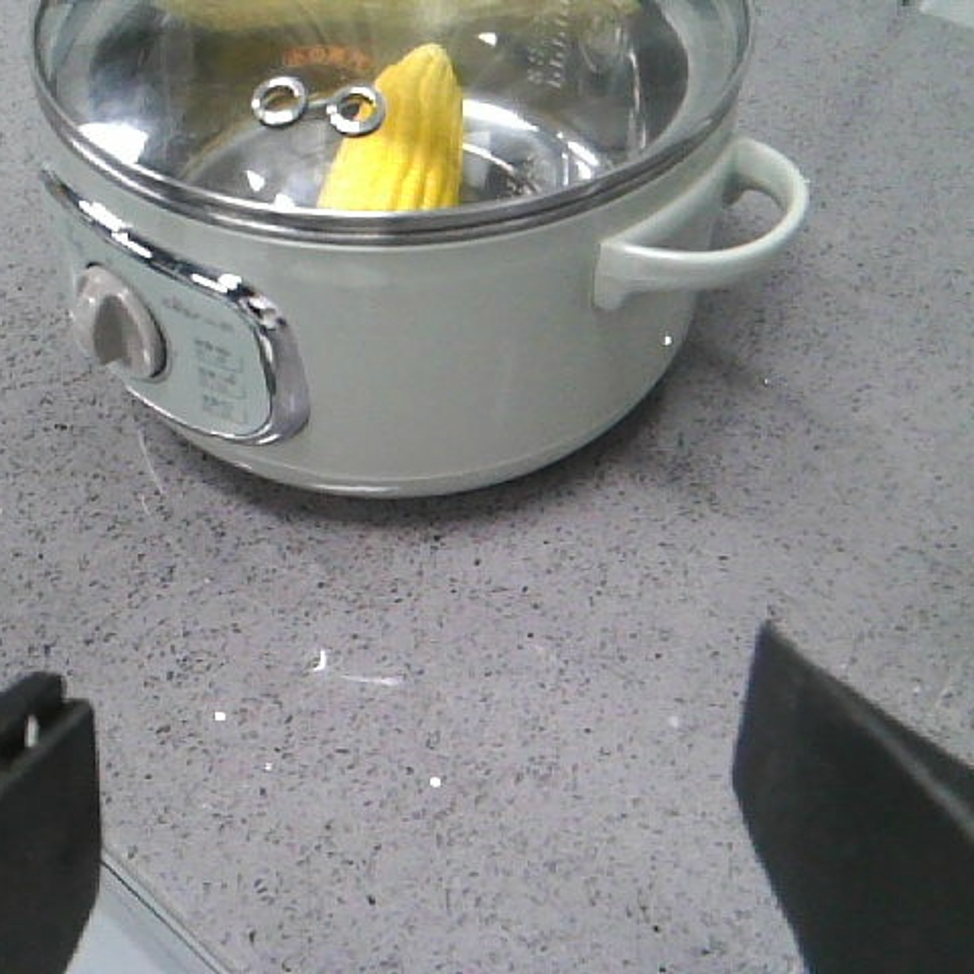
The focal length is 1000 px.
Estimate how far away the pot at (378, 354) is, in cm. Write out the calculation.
True size: about 22.1 cm
Opposite edges: (63, 247), (782, 247)
Apparent size = 782 - 63 = 719 px
Distance from the camera = focal length * true size / apparent size = 1000 * 22.1 / 719 = 30.7 cm
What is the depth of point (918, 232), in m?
0.48
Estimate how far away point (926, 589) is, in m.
0.35
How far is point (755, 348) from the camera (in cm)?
43.1
